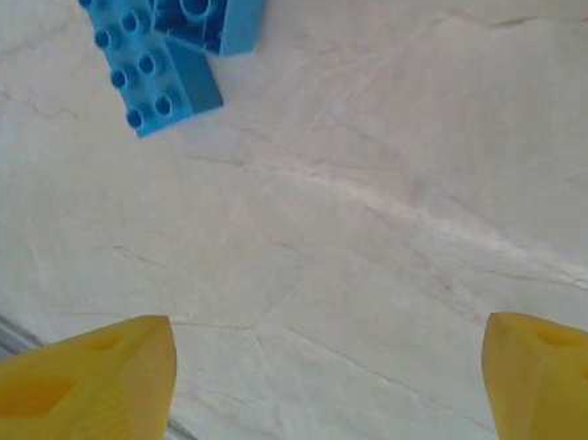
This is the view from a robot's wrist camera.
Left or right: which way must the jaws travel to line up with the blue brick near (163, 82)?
left
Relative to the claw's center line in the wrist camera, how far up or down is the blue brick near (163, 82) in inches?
0.3 up
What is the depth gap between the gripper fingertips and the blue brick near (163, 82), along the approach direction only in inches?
4.5
